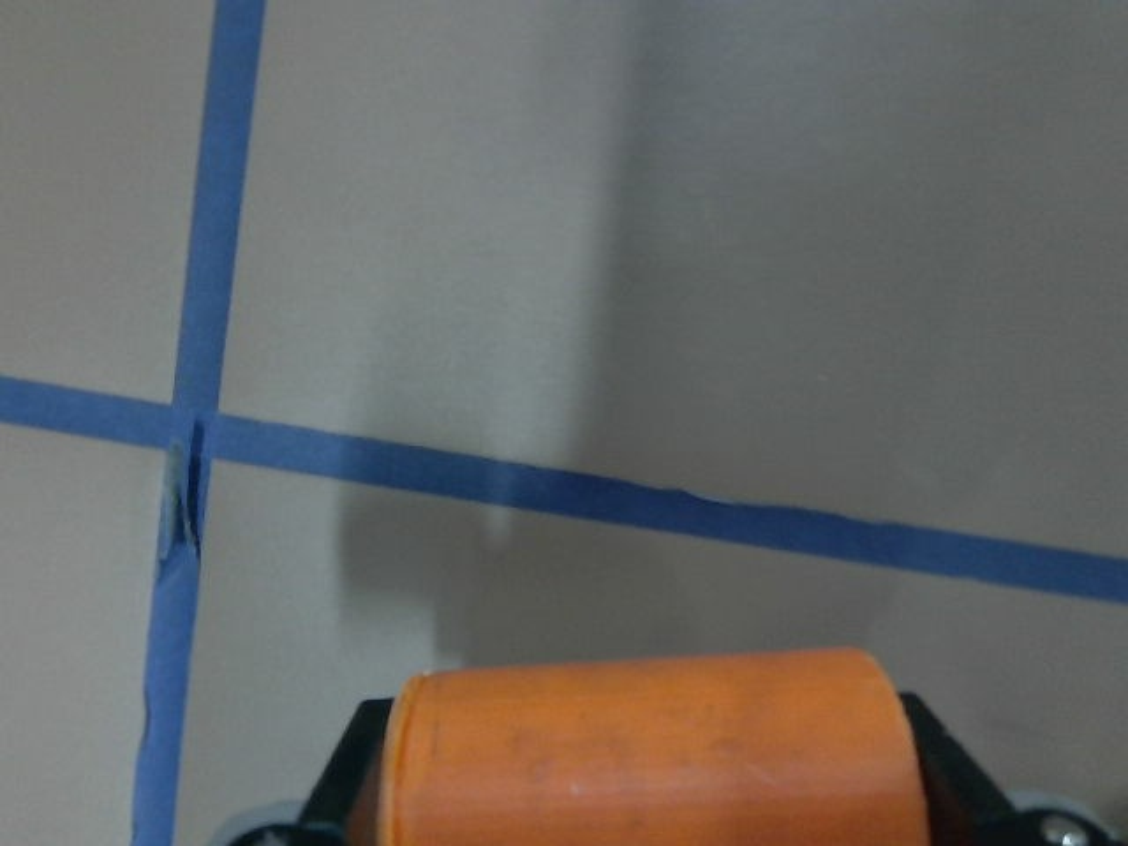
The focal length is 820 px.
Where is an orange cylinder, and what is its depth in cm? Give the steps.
Position in the image: (651, 751)
Edges: (385, 747), (915, 747)
Apparent size = 915 − 385 = 530 px
Actual size ≈ 7.5 cm
Depth = focal length × actual size ÷ apparent size = 820 × 7.5 ÷ 530 = 11.6 cm
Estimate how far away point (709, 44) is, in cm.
16.3
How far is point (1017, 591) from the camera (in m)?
0.176
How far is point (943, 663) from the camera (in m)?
0.178
